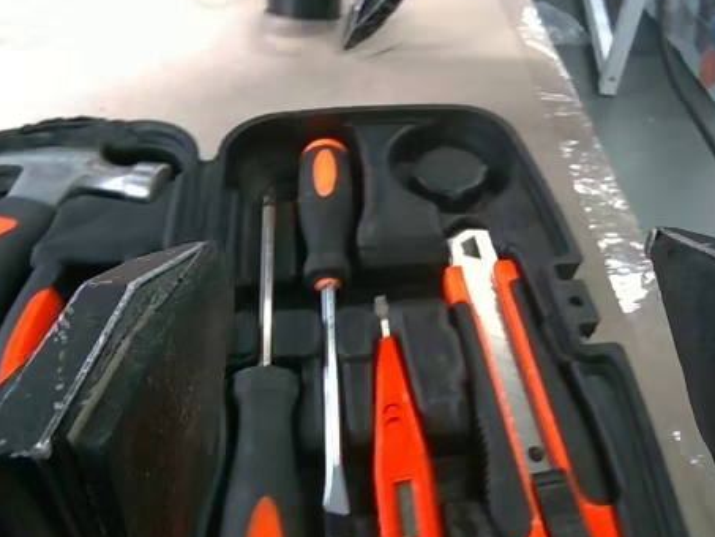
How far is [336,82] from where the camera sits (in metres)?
0.335

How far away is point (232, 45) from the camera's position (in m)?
0.358

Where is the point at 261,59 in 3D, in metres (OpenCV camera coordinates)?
(-0.054, -0.119, 0.348)

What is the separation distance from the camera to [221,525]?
175 millimetres

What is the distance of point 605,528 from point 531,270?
92 mm

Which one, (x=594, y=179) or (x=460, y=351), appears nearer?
(x=460, y=351)

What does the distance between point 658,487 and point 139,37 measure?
1.144 ft

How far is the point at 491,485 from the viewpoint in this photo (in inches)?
7.14

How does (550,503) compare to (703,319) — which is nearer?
(703,319)

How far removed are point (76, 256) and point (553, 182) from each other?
20.3cm

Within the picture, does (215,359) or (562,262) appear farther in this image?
(562,262)

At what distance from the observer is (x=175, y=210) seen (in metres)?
0.240

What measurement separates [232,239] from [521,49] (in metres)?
0.225

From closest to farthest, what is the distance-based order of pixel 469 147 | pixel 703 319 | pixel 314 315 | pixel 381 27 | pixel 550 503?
pixel 703 319 < pixel 550 503 < pixel 314 315 < pixel 469 147 < pixel 381 27

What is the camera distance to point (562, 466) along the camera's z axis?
0.185 meters

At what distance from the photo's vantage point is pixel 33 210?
242mm

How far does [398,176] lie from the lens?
268 millimetres

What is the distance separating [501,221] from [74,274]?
0.164m

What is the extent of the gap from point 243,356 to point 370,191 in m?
0.088

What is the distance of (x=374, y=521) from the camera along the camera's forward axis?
0.598 feet

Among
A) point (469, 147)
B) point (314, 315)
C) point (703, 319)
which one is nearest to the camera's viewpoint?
point (703, 319)

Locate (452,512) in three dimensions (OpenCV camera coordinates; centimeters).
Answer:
(2.7, 7.0, 18.1)

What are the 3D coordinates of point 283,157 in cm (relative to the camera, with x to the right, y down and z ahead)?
(-3.3, -5.0, 27.7)
